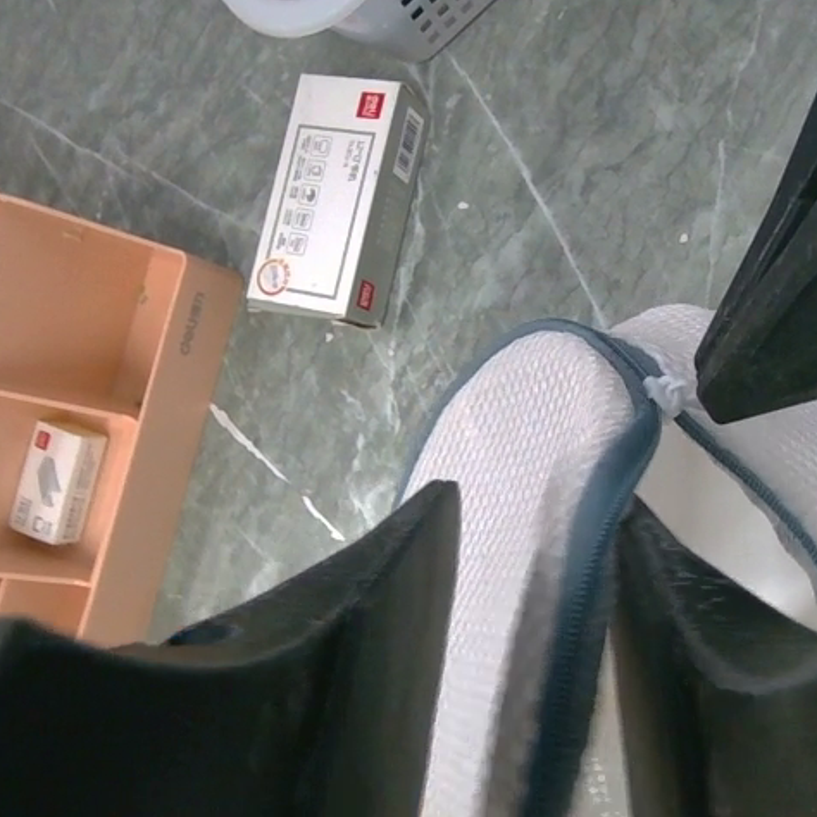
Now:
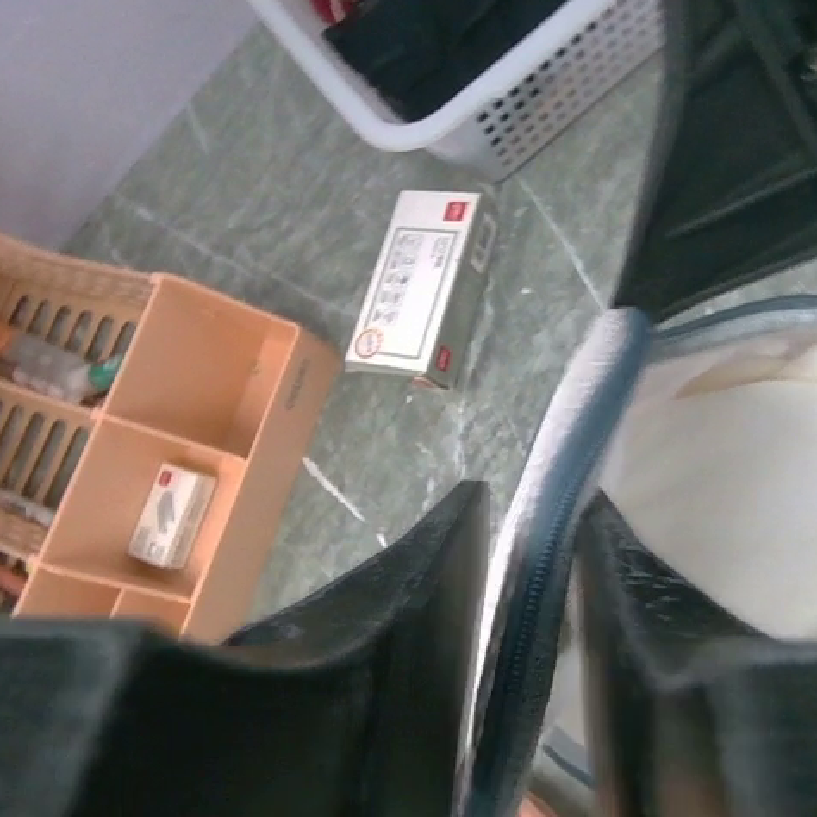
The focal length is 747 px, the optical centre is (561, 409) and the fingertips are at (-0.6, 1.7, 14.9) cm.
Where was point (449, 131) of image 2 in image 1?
[357, 5]
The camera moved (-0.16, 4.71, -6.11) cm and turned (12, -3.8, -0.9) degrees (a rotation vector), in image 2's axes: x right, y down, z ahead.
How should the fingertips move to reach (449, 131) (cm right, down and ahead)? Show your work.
Same point in image 1: (357, 5)
Lens distortion: small
With the camera's turn undone = (357, 5) rotated by (-12, 3.8, 0.9) degrees = (429, 191)
Disparity in y = 191 - 131 = 60 px
Pixels from centre = 191 - 409 = -218 px
Depth = (focal length × move down - pixels from centre × move ahead) / disparity = (747 × 4.71 - (-218) × (-6.11)) / 60 = (3518.37 - 1331.98) / 60 = 2186.39 / 60 = 36.4 cm
Right of the camera = (x - centre x) × depth / focal length = (449 - 561) × 36.4 / 747 = -5.5 cm
Down from the camera = (y - centre y) × depth / focal length = (131 - 409) × 36.4 / 747 = -13.5 cm
Offset = (right, down, depth) - fingertips = (-5.5, -13.5, 36.4) - (-0.6, 1.7, 14.9) = (-4.9, -15.2, 21.5) cm
Would the fingertips close on that exact spot? no
